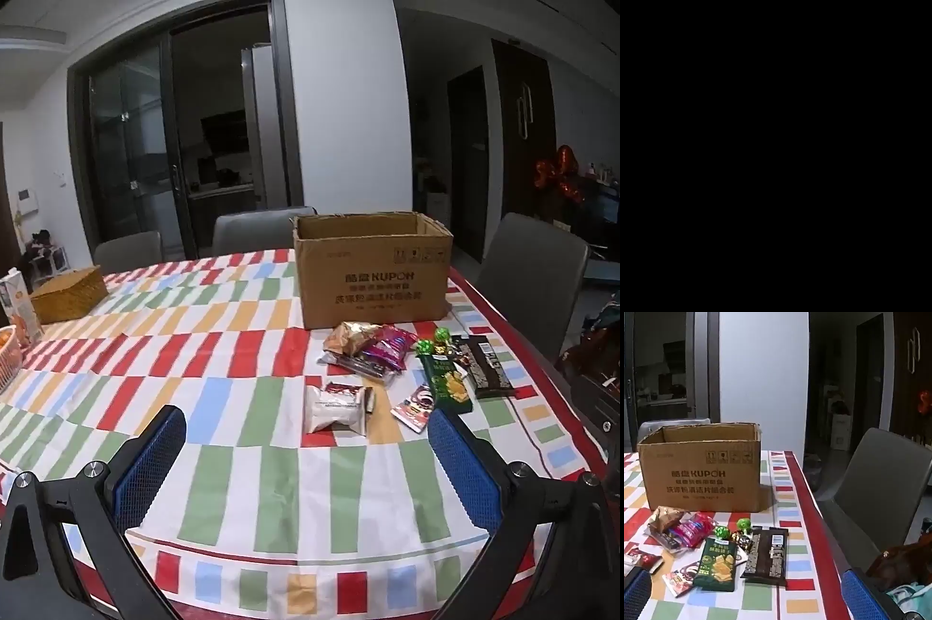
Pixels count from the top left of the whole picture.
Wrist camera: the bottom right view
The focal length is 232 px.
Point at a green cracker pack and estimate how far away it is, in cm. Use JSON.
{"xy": [716, 569], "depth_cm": 30.0}
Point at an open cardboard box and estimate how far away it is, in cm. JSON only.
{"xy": [702, 470], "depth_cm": 41.5}
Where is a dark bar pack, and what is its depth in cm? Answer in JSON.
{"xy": [767, 556], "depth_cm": 32.7}
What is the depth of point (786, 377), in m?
1.368
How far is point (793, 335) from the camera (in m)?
1.218
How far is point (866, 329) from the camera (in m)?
2.313
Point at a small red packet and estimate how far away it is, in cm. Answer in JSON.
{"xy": [680, 579], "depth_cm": 29.1}
